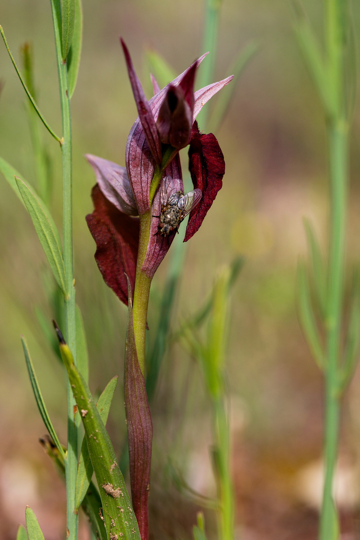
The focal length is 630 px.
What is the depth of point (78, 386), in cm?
8.7
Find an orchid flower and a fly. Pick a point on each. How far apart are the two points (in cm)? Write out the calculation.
Orchid flower: pixel (149, 176), depth ≈ 9.3 cm
Fly: pixel (175, 207), depth ≈ 9.3 cm
Offset across the image ≈ 0.6 cm
Depth offset = 9.3 - 9.3 = 0.0 cm
Distance = √(offset across the image² + depth offset²) = √(0.6² + 0.0²) = 0.6 cm
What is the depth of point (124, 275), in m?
0.104
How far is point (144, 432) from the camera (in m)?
0.094
